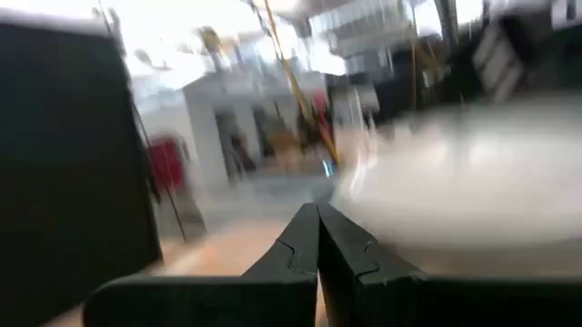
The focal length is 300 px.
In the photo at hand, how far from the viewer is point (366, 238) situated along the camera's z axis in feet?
0.246

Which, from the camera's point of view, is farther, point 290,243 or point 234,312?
point 290,243

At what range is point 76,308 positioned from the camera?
87.9cm

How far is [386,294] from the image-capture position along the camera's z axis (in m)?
0.048

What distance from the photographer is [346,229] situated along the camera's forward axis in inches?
3.19

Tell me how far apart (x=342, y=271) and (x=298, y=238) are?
0.044 ft

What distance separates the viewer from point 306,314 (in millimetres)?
37

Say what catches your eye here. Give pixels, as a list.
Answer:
- globe (456, 182)

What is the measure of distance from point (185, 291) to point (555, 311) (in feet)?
0.152

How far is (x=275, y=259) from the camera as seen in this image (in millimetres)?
65

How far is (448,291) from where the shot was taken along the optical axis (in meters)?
0.036

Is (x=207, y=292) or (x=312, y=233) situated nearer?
(x=207, y=292)

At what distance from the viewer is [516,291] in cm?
3.6

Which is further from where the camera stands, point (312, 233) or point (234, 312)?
point (312, 233)

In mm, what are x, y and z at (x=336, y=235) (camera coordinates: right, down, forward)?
(11, 18, 78)

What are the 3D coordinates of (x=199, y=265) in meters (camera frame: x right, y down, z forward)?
(-0.312, 0.330, 0.977)
